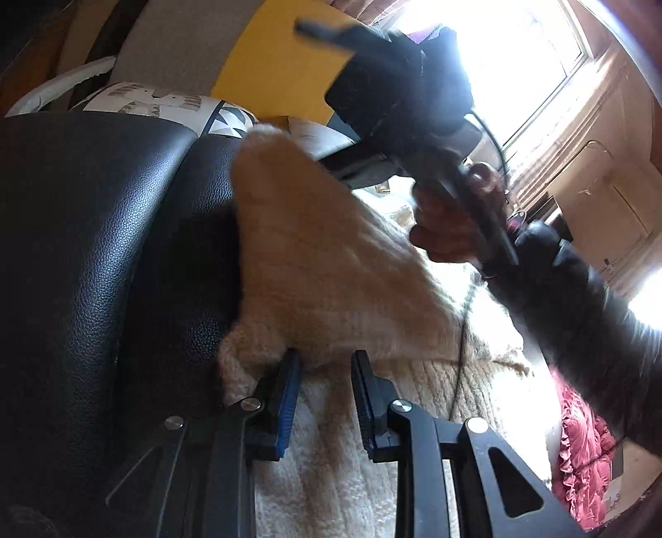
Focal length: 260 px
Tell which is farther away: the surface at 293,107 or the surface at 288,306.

Checking the surface at 293,107 against the surface at 288,306, the farther from the camera turns out to be the surface at 293,107.

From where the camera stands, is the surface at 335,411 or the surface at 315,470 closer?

Of the surface at 335,411 and the surface at 315,470, the lower depth value goes to the surface at 315,470.

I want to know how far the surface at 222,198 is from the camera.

The depth of the surface at 222,198 is 17.6 centimetres.

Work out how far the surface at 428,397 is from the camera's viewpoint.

The camera's distance to the surface at 428,397 comes out to 15.0 centimetres.

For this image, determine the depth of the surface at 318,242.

The range from the camera to the surface at 318,242 is 14.2 centimetres.

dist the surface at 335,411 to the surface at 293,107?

The surface at 335,411 and the surface at 293,107 sit about 78.0 centimetres from each other.

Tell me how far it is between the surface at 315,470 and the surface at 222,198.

Measured in 3D, the distance from the surface at 315,470 to the surface at 222,198 is 18.9 centimetres.

